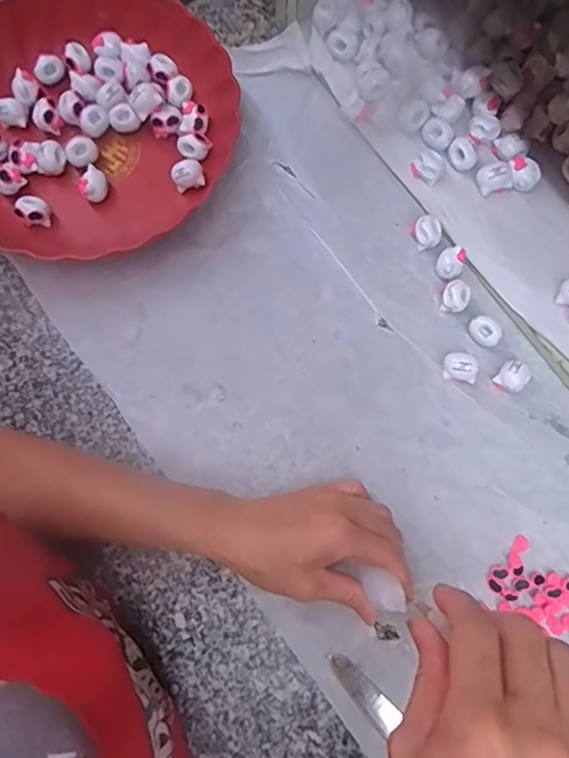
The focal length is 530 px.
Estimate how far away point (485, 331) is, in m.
0.409
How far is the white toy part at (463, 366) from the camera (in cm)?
40.8
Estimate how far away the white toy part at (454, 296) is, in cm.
42.2
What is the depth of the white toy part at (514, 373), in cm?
40.9
